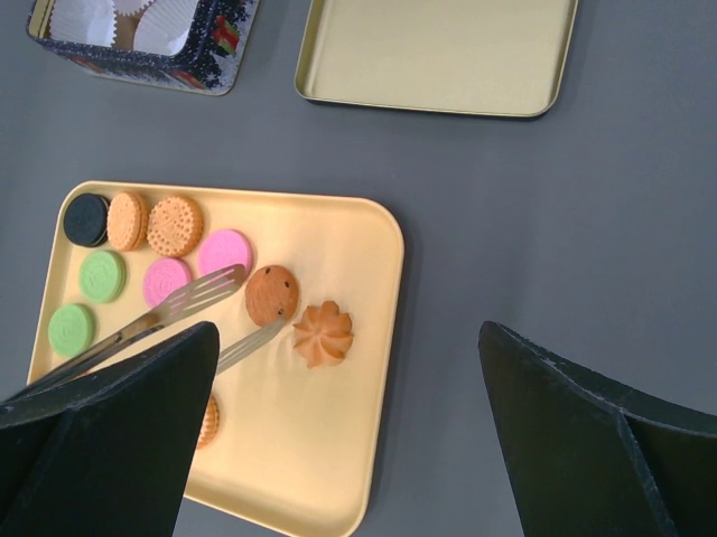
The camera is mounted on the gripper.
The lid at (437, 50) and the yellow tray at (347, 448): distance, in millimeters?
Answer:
Best guess: 269 mm.
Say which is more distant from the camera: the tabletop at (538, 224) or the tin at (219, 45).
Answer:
The more distant is the tin.
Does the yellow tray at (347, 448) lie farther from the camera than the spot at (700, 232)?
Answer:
Yes
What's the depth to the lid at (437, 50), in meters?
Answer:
0.293 m from the camera.
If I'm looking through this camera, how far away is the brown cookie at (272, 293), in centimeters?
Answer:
Its depth is about 30.4 cm.
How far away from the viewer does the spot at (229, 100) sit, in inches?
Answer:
Roughly 13.6 in.
